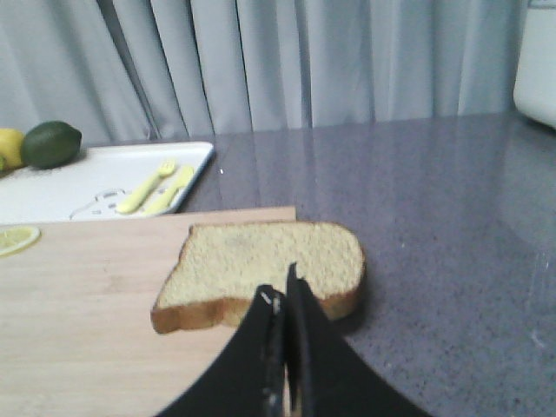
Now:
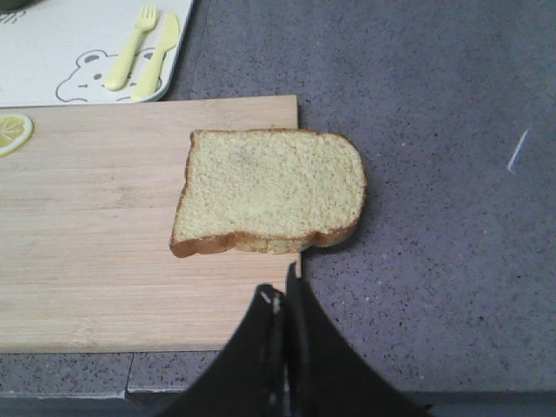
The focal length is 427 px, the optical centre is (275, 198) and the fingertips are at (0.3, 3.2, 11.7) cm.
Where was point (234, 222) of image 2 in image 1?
[223, 290]
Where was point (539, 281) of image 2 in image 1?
out of view
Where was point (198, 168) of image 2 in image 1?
[193, 250]
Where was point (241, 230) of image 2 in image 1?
[231, 296]
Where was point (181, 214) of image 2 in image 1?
[168, 285]
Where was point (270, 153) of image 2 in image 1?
[266, 237]
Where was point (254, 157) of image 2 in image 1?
[250, 241]
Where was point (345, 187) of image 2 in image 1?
[342, 261]
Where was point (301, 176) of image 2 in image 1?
[296, 254]
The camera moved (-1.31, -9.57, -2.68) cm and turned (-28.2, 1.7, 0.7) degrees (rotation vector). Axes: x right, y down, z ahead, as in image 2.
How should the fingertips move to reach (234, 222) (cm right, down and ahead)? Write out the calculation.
Match in image 1: (223, 290)
Lens distortion: small
With the camera's turn undone = (223, 290) rotated by (28.2, -1.7, -0.7) degrees = (209, 76)
Shift in y = 76 - 222 = -146 px
Pixels from centre = 76 - 198 = -122 px
Depth = (focal length * move down - pixels from centre * move ahead) / shift = (427 * (-9.57) - (-122) * (-2.68)) / (-146) = (-4086.39 - 326.96) / (-146) = -4413.35 / (-146) = 30.2 cm
Right of the camera = (x - centre x) * depth / focal length = (234 - 275) * 30.2 / 427 = -2.9 cm
Down from the camera = (y - centre y) * depth / focal length = (222 - 198) * 30.2 / 427 = 1.7 cm
From the fingertips = (right, down, depth) - fingertips = (-2.9, 1.7, 30.2) - (0.3, 3.2, 11.7) = (-3.2, -1.5, 18.5) cm
Would closing now pinch that exact spot? no
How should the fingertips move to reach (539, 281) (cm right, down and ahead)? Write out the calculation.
Match in image 1: out of view, so can't triangulate
Estimated depth ≈ 29.6 cm
Right of the camera ≈ 18.1 cm
Down from the camera ≈ 5.7 cm
From the fingertips = (right, down, depth) - fingertips = (18.1, 5.7, 29.6) - (0.3, 3.2, 11.7) = (17.8, 2.5, 17.9) cm
Would closing now pinch that exact spot? no
